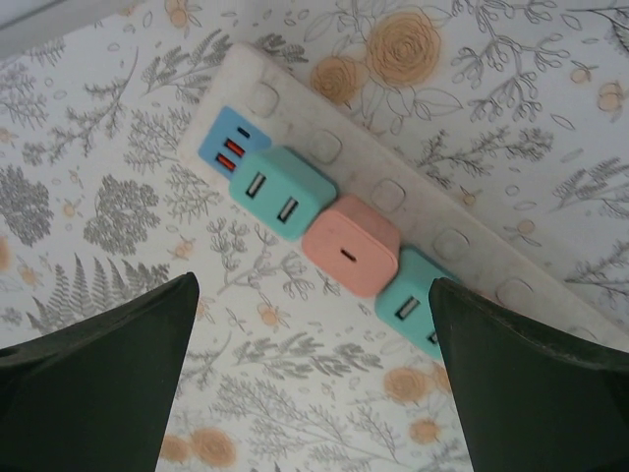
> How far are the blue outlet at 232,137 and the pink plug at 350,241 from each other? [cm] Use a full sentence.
From the blue outlet at 232,137 to the pink plug at 350,241 it is 9.6 cm.
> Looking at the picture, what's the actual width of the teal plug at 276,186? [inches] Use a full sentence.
The teal plug at 276,186 is approximately 1.6 in in width.
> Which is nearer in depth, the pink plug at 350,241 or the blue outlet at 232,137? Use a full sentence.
In the depth comparison of the pink plug at 350,241 and the blue outlet at 232,137, the closer one is the pink plug.
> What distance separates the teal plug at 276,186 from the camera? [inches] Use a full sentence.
The depth of the teal plug at 276,186 is 6.6 in.
